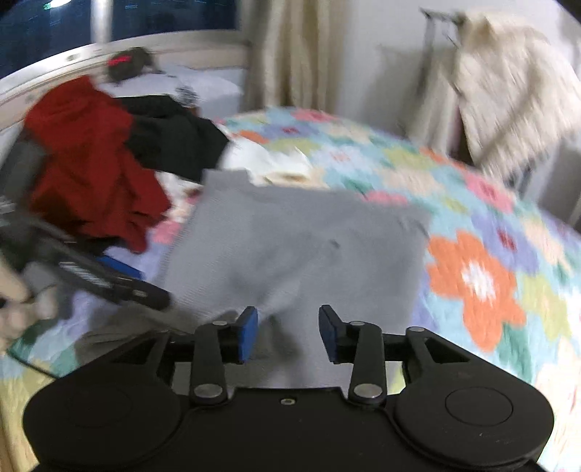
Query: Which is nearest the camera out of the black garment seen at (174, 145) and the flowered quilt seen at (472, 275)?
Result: The flowered quilt.
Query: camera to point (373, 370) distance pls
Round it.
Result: About 6 centimetres.
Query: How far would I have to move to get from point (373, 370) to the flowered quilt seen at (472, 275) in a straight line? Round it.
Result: About 28 centimetres.
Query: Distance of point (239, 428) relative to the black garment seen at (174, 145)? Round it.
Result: About 37 centimetres.
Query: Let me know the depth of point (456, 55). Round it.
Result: About 55 centimetres.
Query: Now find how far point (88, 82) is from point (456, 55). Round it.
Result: About 95 centimetres.
